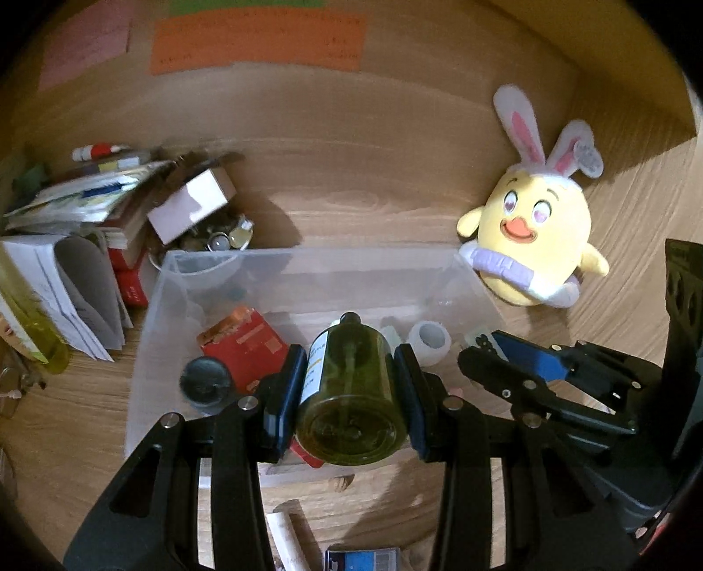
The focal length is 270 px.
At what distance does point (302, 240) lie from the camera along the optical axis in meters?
0.334

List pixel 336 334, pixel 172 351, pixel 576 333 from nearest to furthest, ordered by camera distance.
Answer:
pixel 336 334, pixel 172 351, pixel 576 333

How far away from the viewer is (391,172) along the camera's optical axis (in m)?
0.297

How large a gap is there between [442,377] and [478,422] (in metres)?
0.174

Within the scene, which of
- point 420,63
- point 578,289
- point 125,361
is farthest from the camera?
point 578,289

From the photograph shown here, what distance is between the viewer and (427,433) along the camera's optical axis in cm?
6.8

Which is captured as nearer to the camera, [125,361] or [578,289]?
[125,361]

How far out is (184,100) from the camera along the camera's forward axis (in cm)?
17.9

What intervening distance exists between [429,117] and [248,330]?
11.22 inches

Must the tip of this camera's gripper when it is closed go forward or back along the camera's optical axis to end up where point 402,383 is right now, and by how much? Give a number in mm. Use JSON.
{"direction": "back", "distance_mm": 35}

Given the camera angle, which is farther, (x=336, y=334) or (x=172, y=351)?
(x=172, y=351)

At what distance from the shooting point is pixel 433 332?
23.5cm

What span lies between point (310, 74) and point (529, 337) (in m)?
0.385

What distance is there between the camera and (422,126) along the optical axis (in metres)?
0.261

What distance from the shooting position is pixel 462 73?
215mm

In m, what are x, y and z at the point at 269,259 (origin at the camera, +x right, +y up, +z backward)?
(-0.064, 0.019, -0.202)

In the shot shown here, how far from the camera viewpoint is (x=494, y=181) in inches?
13.01

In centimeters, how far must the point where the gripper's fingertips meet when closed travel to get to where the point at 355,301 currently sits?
13.3

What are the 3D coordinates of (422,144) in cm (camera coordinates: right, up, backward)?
(8.3, 16.2, -27.7)

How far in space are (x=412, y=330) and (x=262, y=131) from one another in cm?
24.0

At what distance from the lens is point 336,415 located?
0.262 ft

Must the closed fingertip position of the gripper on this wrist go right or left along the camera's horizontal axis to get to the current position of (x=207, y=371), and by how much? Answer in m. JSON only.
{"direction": "left", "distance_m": 0.064}

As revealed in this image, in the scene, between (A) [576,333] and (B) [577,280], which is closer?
(B) [577,280]

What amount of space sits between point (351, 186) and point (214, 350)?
227mm

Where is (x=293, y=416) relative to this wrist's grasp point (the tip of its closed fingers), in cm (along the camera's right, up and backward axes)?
(-1.9, -1.0, 4.9)

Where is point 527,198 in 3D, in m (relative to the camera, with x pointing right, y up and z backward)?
(0.201, 0.097, -0.248)

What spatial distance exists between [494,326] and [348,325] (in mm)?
144
